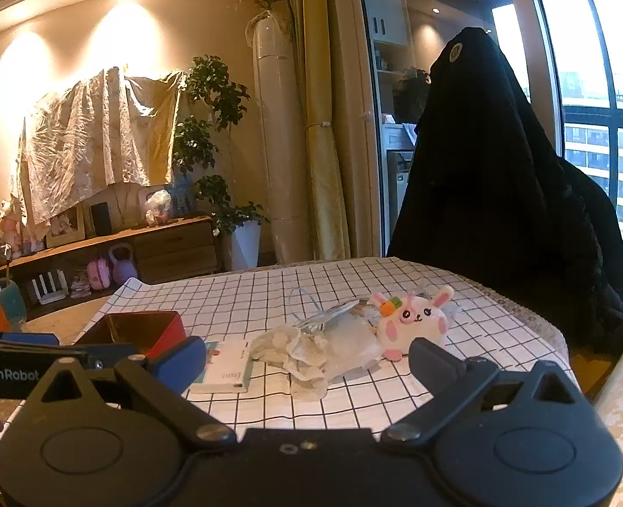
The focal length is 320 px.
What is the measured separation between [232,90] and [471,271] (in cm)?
171.3

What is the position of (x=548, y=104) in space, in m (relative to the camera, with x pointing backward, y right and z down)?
(-0.754, 0.769, -0.495)

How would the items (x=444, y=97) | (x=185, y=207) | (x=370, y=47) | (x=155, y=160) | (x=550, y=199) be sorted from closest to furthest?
(x=550, y=199), (x=444, y=97), (x=370, y=47), (x=155, y=160), (x=185, y=207)

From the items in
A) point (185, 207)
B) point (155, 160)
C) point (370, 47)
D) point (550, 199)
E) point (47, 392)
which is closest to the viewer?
point (47, 392)

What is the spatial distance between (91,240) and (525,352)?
7.134ft

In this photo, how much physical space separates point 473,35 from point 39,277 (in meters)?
2.549

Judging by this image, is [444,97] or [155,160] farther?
[155,160]

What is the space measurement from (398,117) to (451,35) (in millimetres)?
1515

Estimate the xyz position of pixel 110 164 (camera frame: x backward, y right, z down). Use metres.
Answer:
(-1.691, -1.261, -0.572)

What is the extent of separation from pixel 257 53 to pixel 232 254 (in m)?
1.315

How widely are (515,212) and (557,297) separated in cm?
23.8

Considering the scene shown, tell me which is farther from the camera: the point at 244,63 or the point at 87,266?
the point at 244,63

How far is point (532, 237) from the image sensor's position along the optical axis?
66.7cm

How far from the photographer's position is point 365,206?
1877 mm

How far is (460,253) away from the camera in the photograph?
797 mm

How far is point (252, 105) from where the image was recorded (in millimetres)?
1934

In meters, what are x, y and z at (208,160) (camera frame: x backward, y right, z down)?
(-1.906, -0.646, -0.586)

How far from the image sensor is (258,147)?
2073 millimetres

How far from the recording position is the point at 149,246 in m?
1.753

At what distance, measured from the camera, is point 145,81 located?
5.615ft

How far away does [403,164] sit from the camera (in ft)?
6.355

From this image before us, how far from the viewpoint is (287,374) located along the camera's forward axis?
442mm
